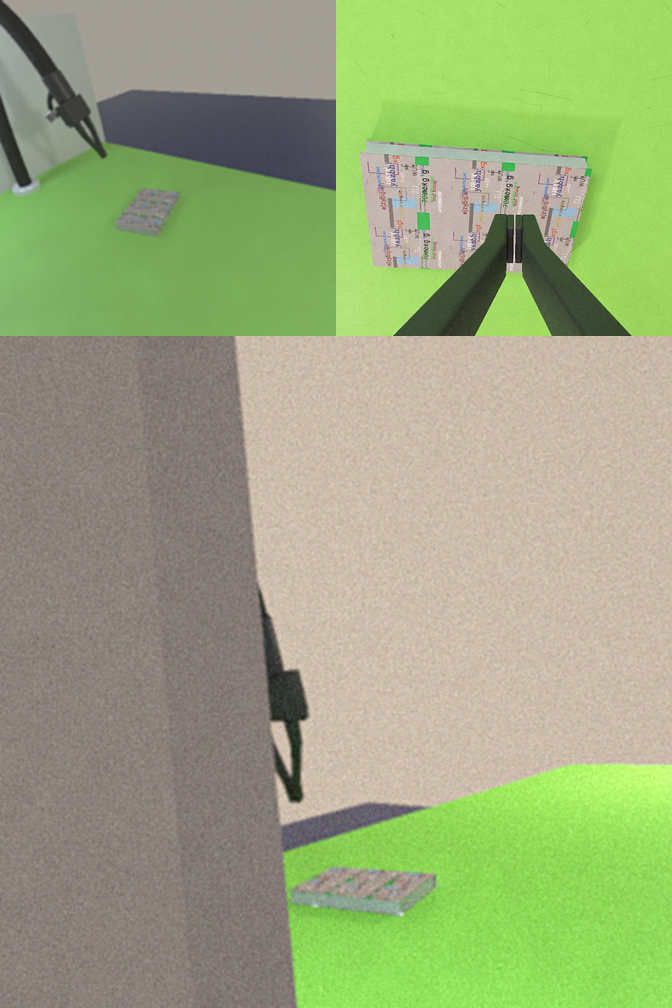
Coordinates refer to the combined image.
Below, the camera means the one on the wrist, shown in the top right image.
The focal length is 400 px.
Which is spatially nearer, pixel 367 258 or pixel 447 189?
pixel 447 189

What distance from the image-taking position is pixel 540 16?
258mm

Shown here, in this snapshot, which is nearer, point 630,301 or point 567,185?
point 567,185

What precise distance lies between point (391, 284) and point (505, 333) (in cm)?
14.2

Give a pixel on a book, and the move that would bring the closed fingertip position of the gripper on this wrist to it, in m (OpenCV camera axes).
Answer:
[463,199], offset (-0.037, 0.001, 0.165)

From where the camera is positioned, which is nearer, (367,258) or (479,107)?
(479,107)

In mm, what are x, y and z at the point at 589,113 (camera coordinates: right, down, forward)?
(65, -41, 297)

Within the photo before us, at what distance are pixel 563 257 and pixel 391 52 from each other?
221 millimetres

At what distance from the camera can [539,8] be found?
0.26 m

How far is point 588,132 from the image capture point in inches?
12.04

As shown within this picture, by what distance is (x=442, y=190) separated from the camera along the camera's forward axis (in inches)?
12.24

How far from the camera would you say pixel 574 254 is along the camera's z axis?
0.38 meters

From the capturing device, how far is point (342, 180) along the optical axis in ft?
1.07

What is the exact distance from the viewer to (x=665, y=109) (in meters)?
0.30

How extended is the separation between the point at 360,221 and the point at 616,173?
0.740 ft

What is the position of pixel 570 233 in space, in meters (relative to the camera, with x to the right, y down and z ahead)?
(0.057, 0.056, 0.338)

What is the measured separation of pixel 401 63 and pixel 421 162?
2.85 inches

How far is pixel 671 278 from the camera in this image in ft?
1.31
